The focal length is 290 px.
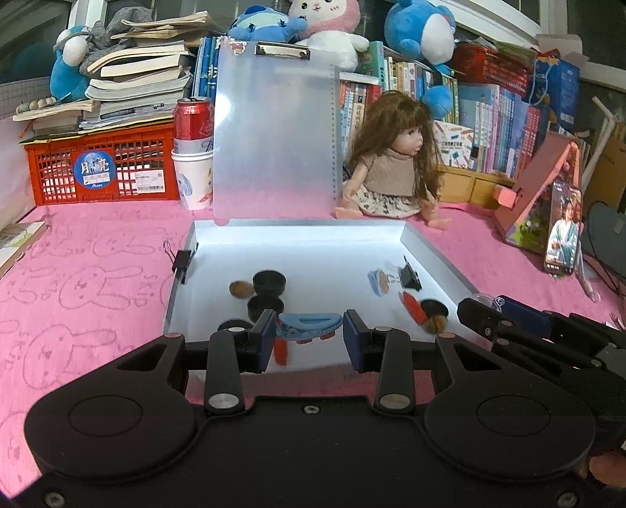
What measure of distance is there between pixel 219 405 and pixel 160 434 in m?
0.016

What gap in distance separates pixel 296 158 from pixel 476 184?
43.3 cm

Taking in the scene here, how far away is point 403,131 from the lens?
44.1cm

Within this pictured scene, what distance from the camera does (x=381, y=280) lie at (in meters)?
0.316

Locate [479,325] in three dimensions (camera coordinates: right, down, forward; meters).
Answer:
(0.109, 0.051, 0.161)

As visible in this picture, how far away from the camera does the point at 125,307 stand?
24.6cm

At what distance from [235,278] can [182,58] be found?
38.3cm

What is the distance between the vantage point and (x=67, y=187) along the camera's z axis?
43.9 cm

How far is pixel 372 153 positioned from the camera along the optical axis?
1.604ft

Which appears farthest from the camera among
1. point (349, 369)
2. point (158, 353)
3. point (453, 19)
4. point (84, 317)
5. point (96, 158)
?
point (453, 19)

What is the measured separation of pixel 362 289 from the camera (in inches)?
12.46

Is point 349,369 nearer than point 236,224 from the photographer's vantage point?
Yes

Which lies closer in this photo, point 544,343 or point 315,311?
point 544,343

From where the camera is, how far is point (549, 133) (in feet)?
1.406

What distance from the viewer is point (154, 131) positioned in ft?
1.398

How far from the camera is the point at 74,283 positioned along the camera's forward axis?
0.258 meters

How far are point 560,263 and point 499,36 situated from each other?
70.6 cm

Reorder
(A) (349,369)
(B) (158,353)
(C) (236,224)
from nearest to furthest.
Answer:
(B) (158,353) → (A) (349,369) → (C) (236,224)

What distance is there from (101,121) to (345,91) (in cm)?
45.7

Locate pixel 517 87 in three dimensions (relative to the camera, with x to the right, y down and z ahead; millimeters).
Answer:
(541, -416, 538)

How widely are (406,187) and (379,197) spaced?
53 millimetres

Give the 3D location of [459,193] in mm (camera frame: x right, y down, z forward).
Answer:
(348, -122, 612)

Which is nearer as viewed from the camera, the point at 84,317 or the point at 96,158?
the point at 84,317
